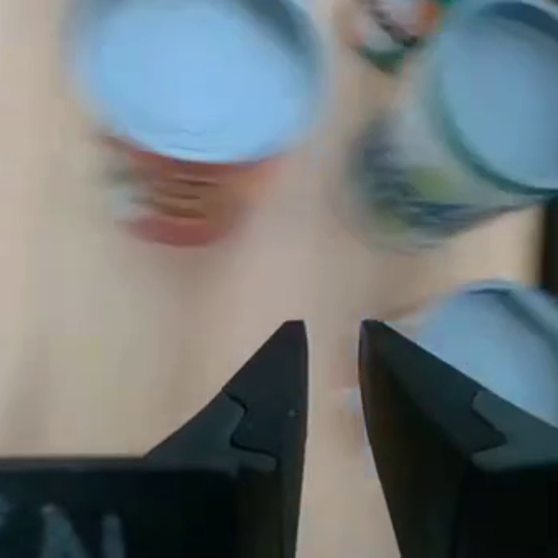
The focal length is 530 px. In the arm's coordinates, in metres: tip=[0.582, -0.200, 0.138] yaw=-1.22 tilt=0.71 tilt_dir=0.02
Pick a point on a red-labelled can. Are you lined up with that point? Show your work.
Red-labelled can: pixel (197, 66)
Where the gripper would land if it went straight down: (224, 392)
Error right in the image ~ -0.030 m
Error up in the image ~ 0.076 m
Image right, in the arm's axes = (cos(yaw), sin(yaw)) = (cos(-1.22), sin(-1.22)) = (0.344, -0.939)
Image up, in the arm's axes = (-sin(yaw), cos(yaw)) = (0.939, 0.344)
Move = error right * image right + error up * image up = -0.030 * (0.344, -0.939) + 0.076 * (0.939, 0.344) = (0.061, 0.054) m
Target = tip + move = (0.582, -0.200) + (0.061, 0.054) = (0.643, -0.146) m
Distance to move = sqrt(0.061**2 + 0.054**2) = 0.081 m
Lined up (within 0.02 m)? 0.081 >= 0.02, so no
